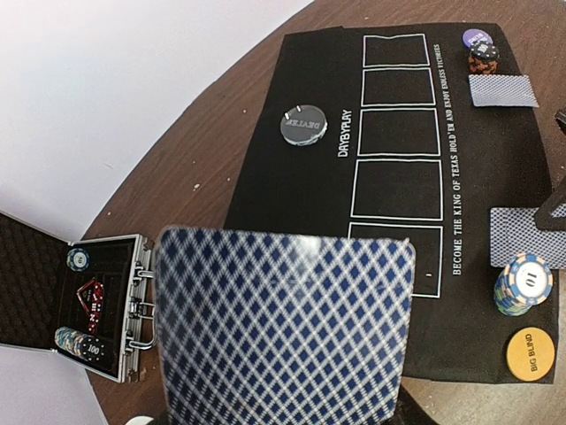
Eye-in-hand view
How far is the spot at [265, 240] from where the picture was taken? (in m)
That's 0.06 m.

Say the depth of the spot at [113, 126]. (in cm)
I'd estimate 44 cm.

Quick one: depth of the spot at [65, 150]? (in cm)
Close to 40 cm.

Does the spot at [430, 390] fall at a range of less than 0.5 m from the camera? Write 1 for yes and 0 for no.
1

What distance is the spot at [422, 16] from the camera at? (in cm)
That's 39 cm.

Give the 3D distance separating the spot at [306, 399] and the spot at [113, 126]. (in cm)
My estimate is 53 cm.

